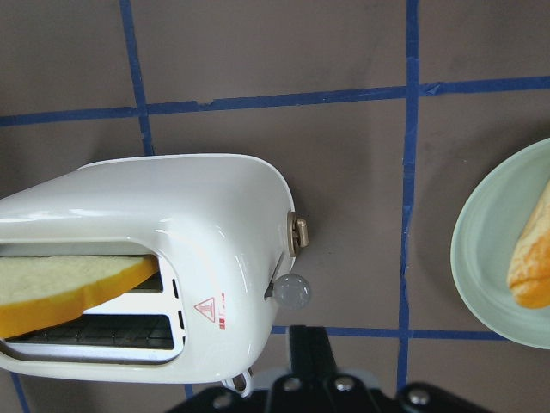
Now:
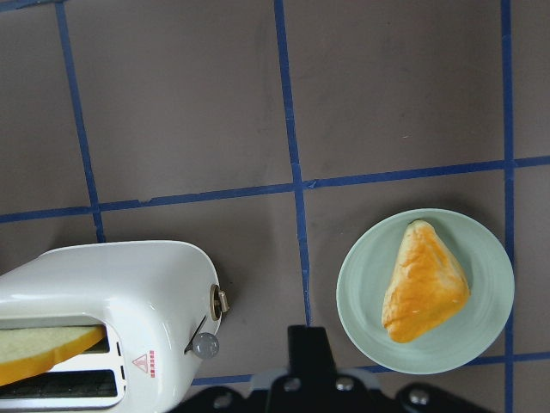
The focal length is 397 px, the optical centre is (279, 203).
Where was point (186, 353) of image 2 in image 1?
[265, 299]
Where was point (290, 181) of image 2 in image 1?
[403, 83]
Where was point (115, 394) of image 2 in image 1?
[171, 346]
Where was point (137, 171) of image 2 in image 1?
[197, 62]
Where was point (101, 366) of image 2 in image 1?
[153, 310]
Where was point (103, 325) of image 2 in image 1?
[154, 256]
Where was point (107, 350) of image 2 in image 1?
[160, 289]
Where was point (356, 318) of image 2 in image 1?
[469, 273]
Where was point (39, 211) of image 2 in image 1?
[75, 111]
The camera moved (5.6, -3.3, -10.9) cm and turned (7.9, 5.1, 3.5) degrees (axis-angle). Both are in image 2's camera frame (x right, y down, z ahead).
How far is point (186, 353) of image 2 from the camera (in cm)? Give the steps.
Same point in image 1: (265, 299)
Lens distortion: small
Without the rotation = (265, 299) rotated by (-7.9, -5.1, -3.5) degrees = (236, 362)
Shift in x = 236 - 186 = 50 px
Pixels from centre = 236 - 279 = -43 px
Depth = (focal length · move right - pixels from centre · move ahead) / shift = (397 · 5.6 - (-43) · (-10.9)) / 50 = (2223.2 - 468.7) / 50 = 1754.5 / 50 = 35.1 cm
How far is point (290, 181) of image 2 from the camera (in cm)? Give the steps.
Same point in image 1: (403, 83)
Lens distortion: small
Without the rotation = (403, 83) rotated by (-7.9, -5.1, -3.5) degrees = (356, 137)
Shift in x = 356 - 290 = 66 px
Pixels from centre = 356 - 279 = 77 px
Depth = (focal length · move right - pixels from centre · move ahead) / shift = (397 · 5.6 - 77 · (-10.9)) / 66 = (2223.2 - (-839.3)) / 66 = 3062.5 / 66 = 46.4 cm
